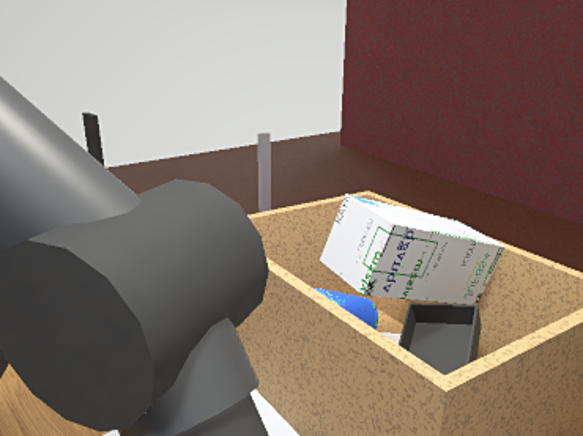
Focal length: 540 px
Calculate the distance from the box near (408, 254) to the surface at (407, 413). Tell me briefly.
roughly 166mm
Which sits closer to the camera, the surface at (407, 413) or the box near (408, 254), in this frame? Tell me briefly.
It looks like the surface at (407, 413) is nearer.
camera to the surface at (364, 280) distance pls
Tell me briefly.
502mm or so.
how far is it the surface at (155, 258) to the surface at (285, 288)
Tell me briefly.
I'd say 279mm.
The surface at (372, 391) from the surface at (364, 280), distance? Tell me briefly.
They're about 113mm apart.
